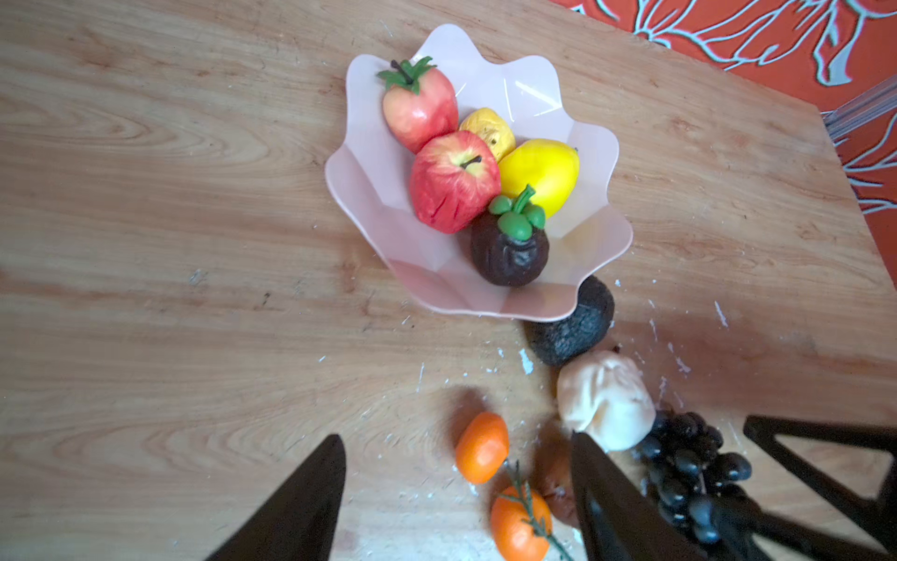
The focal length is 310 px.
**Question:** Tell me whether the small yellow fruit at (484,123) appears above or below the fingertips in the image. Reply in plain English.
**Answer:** The small yellow fruit at (484,123) appears above the fingertips in the image.

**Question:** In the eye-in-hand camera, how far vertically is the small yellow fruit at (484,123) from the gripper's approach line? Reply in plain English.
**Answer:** Shift 0.072 m up to line up.

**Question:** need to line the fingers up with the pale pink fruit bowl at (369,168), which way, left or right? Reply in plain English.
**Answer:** The pale pink fruit bowl? left.

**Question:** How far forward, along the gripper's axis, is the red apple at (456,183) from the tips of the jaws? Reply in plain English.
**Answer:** 0.167 m forward.

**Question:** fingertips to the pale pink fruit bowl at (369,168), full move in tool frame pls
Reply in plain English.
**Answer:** It's 0.066 m left, 0.044 m up and 0.191 m forward in the gripper's frame.

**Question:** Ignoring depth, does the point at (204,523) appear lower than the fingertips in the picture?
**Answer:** Yes.

